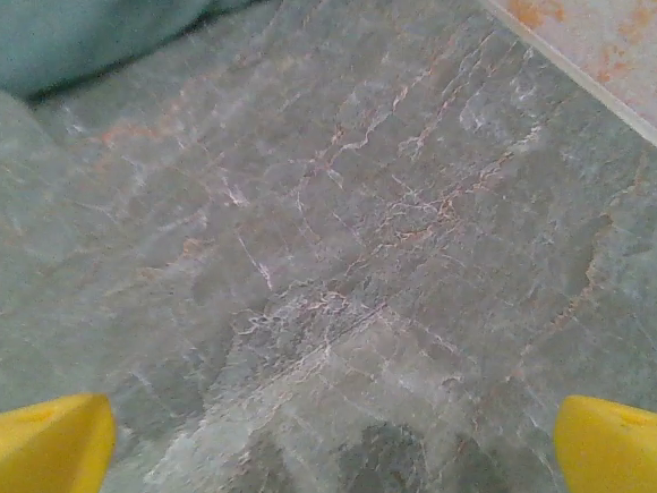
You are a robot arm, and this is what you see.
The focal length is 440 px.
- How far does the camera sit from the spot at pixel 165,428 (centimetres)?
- 16.2 centimetres.
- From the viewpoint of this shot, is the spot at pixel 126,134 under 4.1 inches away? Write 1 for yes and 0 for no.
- 0
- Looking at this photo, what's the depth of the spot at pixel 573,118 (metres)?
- The spot at pixel 573,118 sits about 0.202 metres away.
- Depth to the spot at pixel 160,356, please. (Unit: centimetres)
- 17.4 centimetres.
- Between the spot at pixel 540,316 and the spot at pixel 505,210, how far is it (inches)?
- That's roughly 1.8 inches.
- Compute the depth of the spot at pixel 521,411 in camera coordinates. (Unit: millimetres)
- About 152 millimetres from the camera.
